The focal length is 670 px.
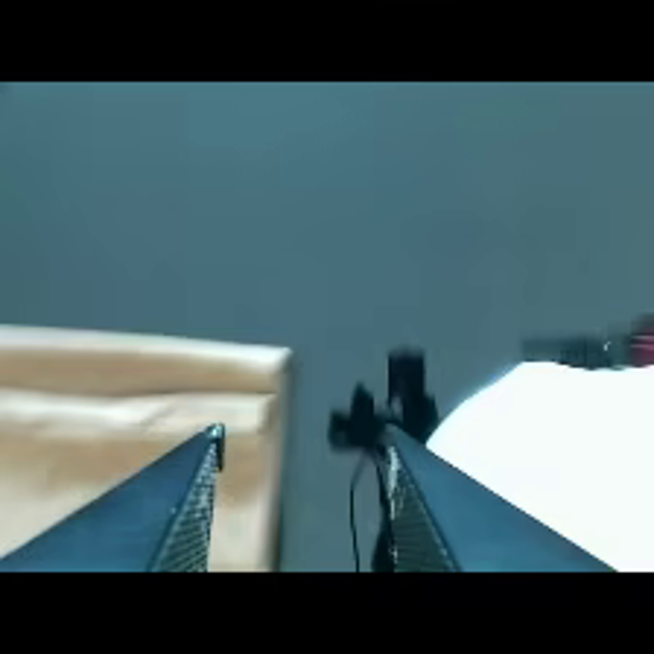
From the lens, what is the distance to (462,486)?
12.9 cm

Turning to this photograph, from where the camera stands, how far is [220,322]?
16.69 inches

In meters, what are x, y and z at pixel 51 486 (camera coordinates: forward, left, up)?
(0.433, 0.151, -0.080)

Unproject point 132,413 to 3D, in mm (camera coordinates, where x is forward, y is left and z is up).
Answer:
(421, 95, -32)

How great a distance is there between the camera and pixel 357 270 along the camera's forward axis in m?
0.41

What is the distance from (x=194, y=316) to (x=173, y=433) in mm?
75

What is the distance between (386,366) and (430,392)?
0.03 meters

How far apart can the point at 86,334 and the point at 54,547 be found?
343 millimetres

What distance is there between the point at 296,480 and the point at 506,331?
157 mm

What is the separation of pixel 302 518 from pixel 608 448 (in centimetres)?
18.3

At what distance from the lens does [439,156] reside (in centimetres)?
41.1

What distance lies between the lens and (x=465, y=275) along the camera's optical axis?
0.41 metres

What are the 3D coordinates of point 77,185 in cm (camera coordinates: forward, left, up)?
(43.7, 13.5, 11.6)

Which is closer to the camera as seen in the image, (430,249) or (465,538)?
(465,538)

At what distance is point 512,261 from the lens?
1.330 ft

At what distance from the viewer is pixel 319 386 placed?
0.42 m

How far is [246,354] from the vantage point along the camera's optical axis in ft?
1.38

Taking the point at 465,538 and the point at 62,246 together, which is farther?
the point at 62,246

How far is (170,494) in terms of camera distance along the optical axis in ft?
0.41

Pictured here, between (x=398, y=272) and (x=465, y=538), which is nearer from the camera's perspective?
(x=465, y=538)

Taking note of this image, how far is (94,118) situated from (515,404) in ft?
1.05
